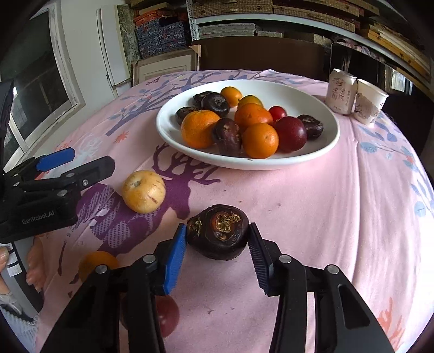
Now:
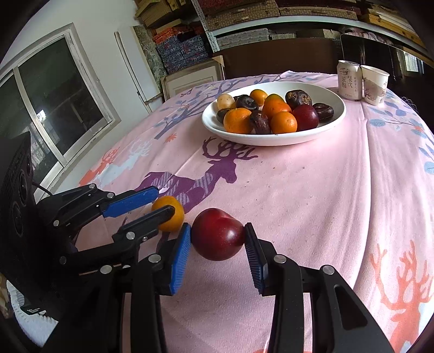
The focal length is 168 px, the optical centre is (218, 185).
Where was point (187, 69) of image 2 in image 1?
[162, 55]
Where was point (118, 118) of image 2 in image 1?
[83, 102]
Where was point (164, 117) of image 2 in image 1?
[122, 108]
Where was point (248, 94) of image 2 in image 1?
[219, 91]
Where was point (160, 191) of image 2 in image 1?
[99, 213]
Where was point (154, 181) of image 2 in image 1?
[94, 196]
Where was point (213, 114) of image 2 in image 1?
[173, 113]
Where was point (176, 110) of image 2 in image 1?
[136, 100]
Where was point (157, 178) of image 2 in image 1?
[98, 192]
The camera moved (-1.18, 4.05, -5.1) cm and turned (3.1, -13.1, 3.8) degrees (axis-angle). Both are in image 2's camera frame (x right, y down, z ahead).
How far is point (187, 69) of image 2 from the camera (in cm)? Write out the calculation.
Match in image 1: (162, 55)
Lens distortion: too large to triangulate
Depth ≈ 113.2 cm
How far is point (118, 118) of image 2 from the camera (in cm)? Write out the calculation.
Match in image 1: (83, 102)
Lens distortion: too large to triangulate
Depth ≈ 114.9 cm
